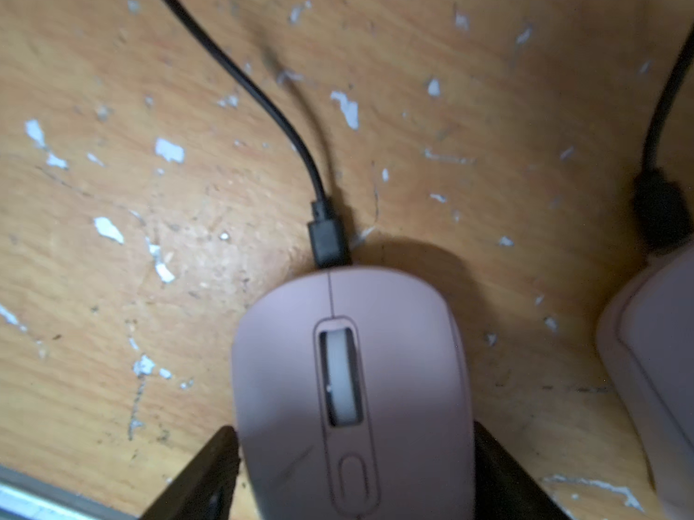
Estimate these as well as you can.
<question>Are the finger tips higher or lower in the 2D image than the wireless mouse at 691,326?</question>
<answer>In the 2D image, the finger tips appear lower than the wireless mouse at 691,326.</answer>
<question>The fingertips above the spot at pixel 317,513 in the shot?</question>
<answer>Yes.</answer>
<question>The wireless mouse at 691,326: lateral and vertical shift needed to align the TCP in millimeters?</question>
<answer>Relative to where the gripper currently aims, the wireless mouse at 691,326 lies 74 mm right and 44 mm up.</answer>
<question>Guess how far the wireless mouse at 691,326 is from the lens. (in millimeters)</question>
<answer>By my estimate, the wireless mouse at 691,326 is 70 mm from the camera.</answer>
